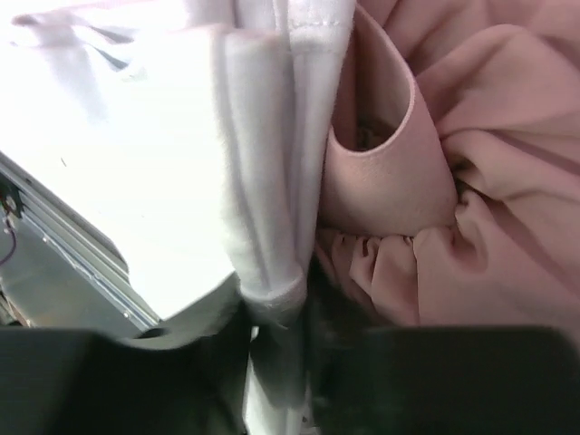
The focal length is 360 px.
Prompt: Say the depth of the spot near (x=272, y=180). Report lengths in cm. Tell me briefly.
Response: Roughly 9.5 cm.

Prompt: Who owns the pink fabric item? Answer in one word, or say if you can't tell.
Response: Unknown

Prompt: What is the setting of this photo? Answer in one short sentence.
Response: It is a close-up of white and dusty pink fabric, with a grey surface or frame partly visible at the left.

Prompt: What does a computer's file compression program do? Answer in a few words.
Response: Makes files take up less space

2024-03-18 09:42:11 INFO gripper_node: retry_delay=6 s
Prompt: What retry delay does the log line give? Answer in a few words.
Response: 6 s

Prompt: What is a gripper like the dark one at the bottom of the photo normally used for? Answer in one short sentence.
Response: It is used for grasping and holding objects.

